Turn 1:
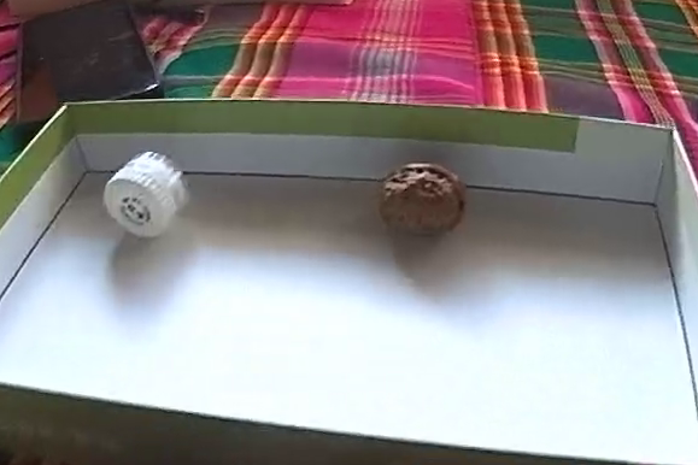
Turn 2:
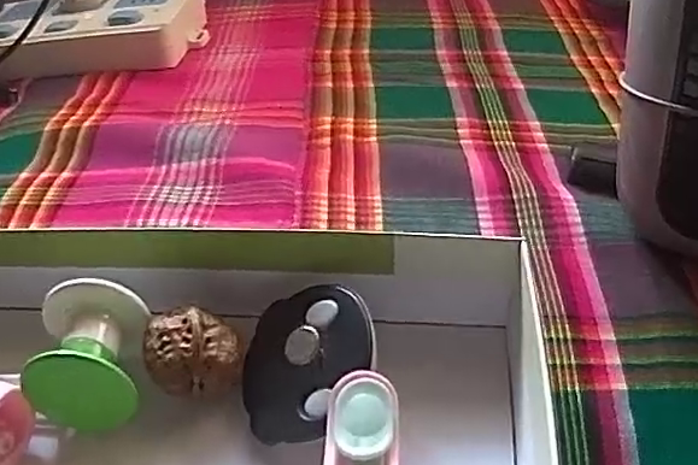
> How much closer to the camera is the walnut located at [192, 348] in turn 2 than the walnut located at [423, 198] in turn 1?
3.7 cm.
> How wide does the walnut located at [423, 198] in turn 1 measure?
2.9 cm.
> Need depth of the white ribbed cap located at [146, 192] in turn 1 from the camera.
25.6 cm.
